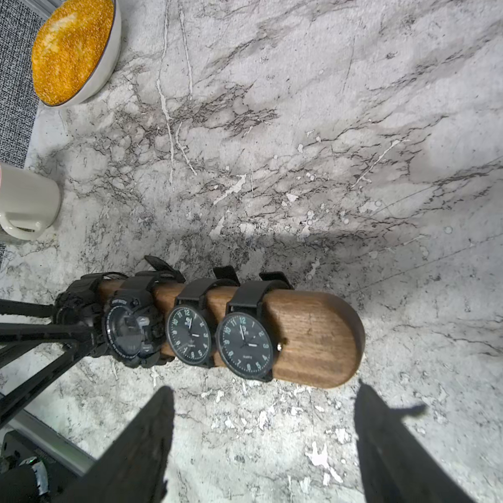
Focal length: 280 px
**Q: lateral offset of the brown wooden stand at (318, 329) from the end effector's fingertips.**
Maybe 3.0 cm to the right.

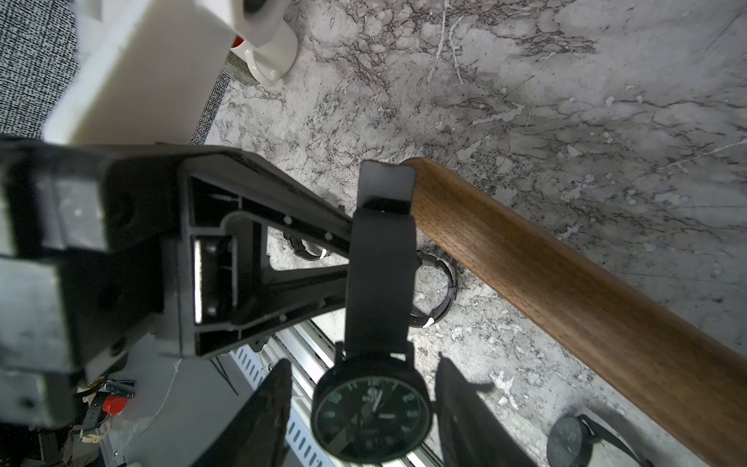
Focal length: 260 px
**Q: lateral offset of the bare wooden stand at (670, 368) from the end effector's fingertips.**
Maybe 16.1 cm to the right.

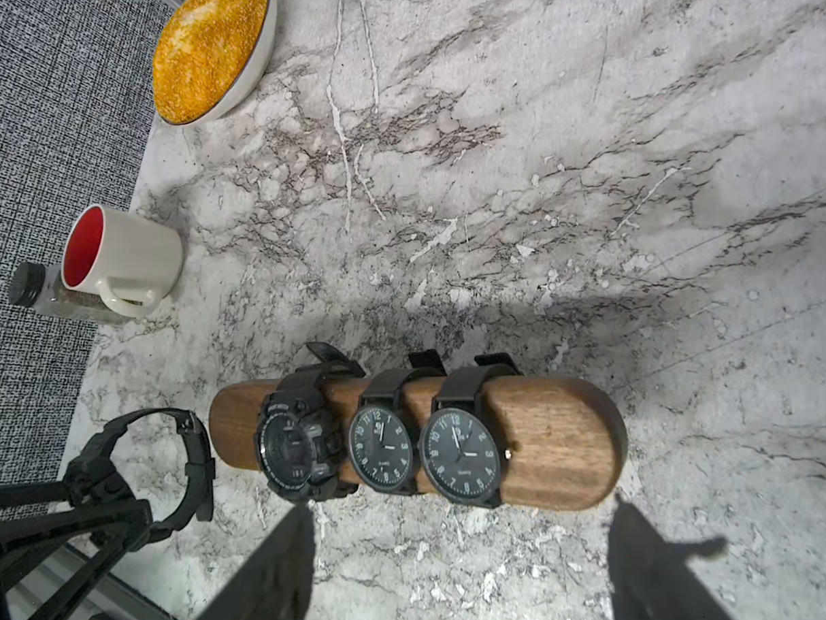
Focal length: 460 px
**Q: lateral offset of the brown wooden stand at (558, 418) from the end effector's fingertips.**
Maybe 3.9 cm to the right.

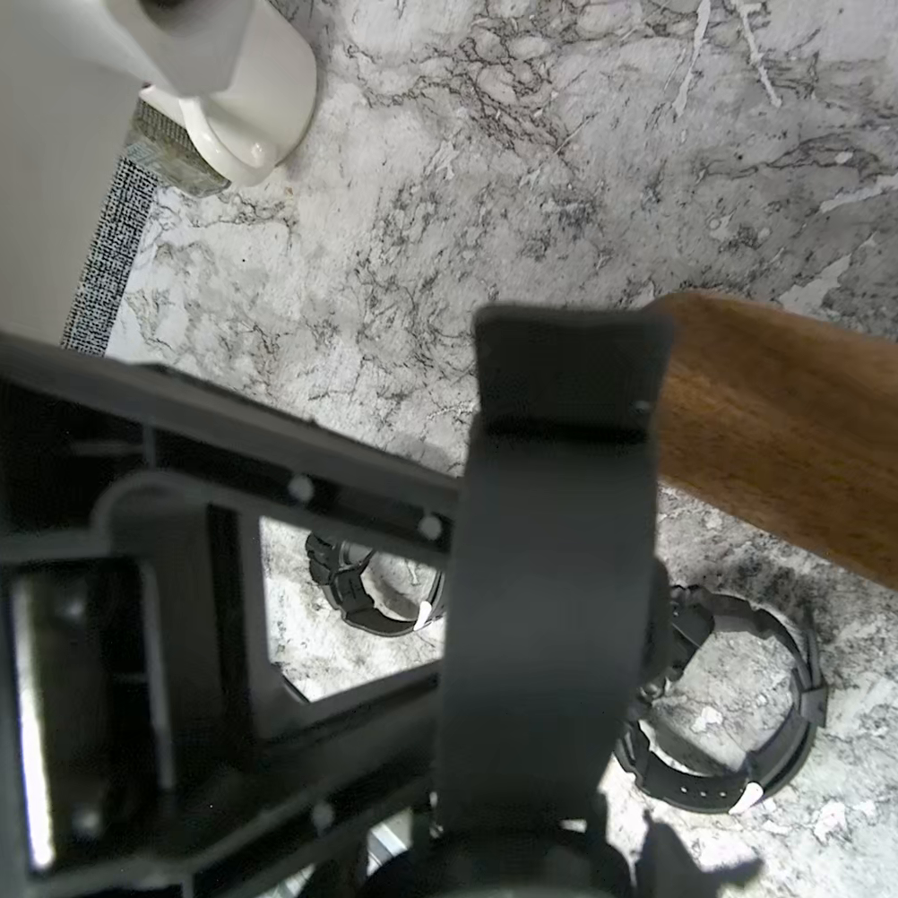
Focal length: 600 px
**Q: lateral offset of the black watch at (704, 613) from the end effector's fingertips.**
Maybe 6.5 cm to the right.

